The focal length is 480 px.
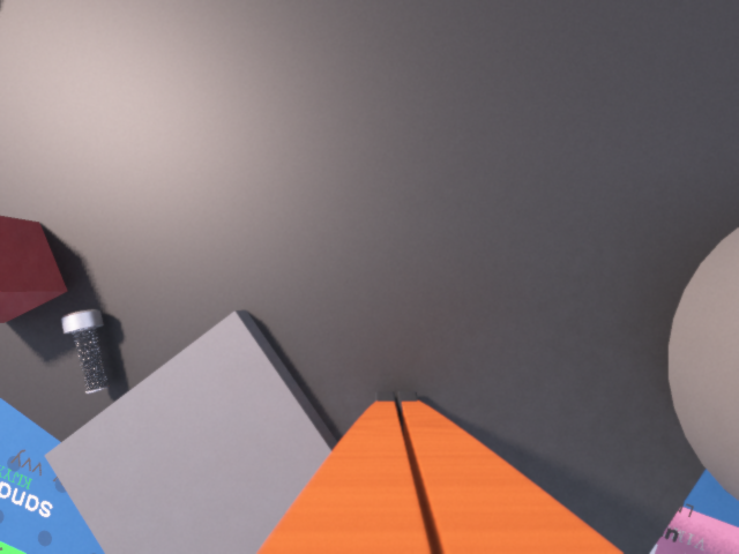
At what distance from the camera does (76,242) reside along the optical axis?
0.182 metres

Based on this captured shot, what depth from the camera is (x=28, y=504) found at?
7.18 inches

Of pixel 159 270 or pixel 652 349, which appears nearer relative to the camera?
pixel 652 349

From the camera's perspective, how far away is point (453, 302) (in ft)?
0.533

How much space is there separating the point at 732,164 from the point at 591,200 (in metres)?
0.043

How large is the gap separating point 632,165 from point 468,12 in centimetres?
7.5

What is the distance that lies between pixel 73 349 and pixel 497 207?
16.3 centimetres

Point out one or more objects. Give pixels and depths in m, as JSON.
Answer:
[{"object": "tile", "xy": [198, 450], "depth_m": 0.164}, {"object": "bolt", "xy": [88, 345], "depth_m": 0.172}]

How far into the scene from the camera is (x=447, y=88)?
16.4cm

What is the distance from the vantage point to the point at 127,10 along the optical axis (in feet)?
0.593

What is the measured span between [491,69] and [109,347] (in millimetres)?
169

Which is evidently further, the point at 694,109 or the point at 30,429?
the point at 30,429

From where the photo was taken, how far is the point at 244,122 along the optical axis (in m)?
0.174

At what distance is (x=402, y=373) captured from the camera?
16.4cm

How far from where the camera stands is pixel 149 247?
0.178m

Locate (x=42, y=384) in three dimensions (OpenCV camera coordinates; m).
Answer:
(-0.124, 0.041, 0.182)

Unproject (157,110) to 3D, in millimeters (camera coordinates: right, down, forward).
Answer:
(-78, -62, 178)
